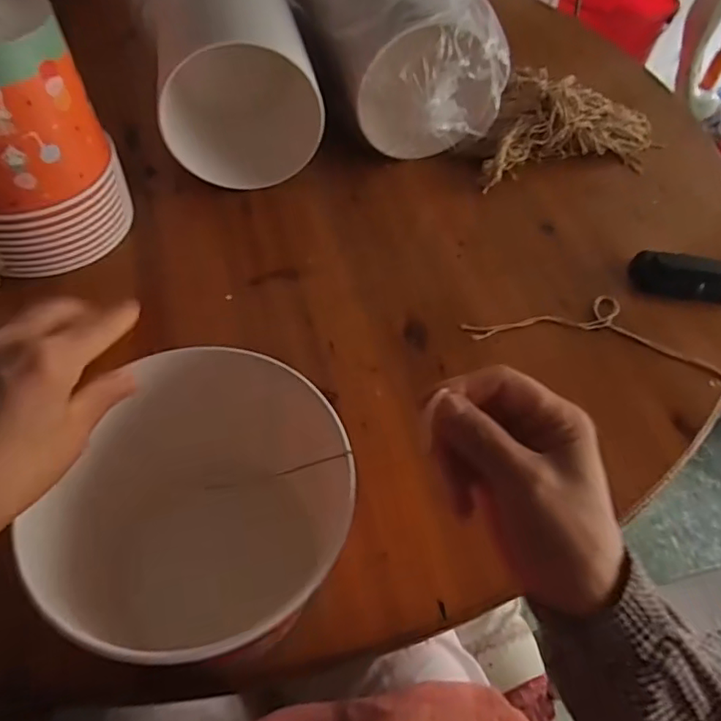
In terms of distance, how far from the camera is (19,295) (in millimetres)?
545

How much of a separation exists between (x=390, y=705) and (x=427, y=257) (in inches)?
16.31

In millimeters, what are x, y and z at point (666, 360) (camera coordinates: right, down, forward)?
(289, -1, 533)

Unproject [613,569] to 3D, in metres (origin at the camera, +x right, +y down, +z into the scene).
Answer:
(0.112, 0.092, 0.256)

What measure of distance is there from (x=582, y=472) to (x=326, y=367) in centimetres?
28.0

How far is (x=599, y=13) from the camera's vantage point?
141.4 centimetres

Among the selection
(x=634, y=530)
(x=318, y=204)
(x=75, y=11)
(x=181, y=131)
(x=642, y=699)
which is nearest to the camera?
(x=642, y=699)

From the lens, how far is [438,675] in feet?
1.804

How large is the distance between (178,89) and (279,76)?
0.323 ft

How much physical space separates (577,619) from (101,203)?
52.5cm

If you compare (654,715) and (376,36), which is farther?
(376,36)

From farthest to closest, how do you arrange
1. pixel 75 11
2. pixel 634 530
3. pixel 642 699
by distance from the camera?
pixel 634 530 > pixel 75 11 > pixel 642 699

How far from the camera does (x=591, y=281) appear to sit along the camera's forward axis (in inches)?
23.43

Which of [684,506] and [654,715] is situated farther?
[684,506]

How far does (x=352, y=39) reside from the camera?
0.605m

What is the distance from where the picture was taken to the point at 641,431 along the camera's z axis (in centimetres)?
49.5

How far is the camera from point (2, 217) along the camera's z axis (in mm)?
490

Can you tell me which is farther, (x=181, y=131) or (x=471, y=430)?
(x=181, y=131)

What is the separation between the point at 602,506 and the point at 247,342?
33.7 centimetres

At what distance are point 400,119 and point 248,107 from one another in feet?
0.564

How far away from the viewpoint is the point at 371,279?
1.874 feet

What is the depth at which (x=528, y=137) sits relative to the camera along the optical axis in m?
0.690

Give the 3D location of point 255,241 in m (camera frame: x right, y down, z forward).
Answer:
(-0.109, -0.124, 0.587)
